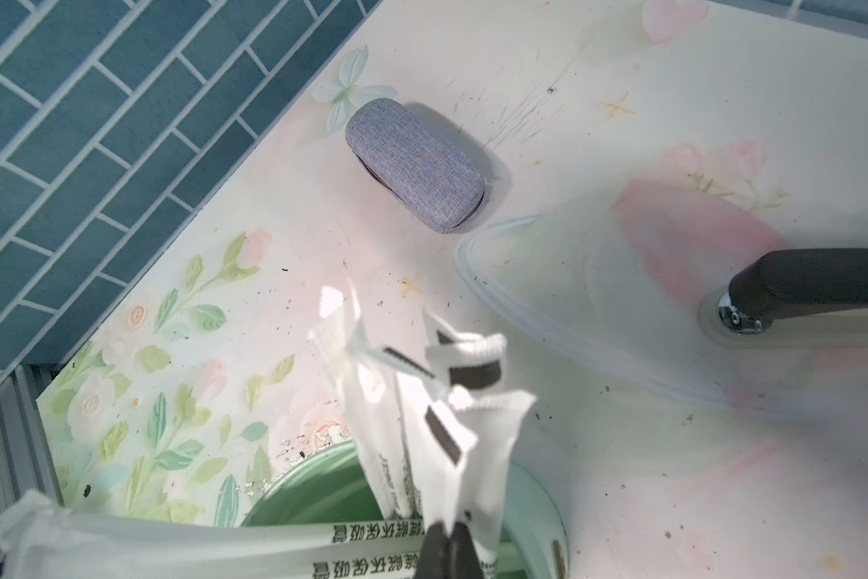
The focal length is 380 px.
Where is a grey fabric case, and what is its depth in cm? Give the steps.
Position in the image: (416, 162)
Endpoints: (389, 189), (438, 137)
Apparent size = sqrt((438 - 389)^2 + (189 - 137)^2) = 71 px
Actual size: about 5.7 cm
Distance from the camera = focal length * actual size / apparent size = 380 * 5.7 / 71 = 30.5 cm
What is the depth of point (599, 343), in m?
0.263
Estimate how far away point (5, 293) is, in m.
0.415
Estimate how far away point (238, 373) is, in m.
0.354
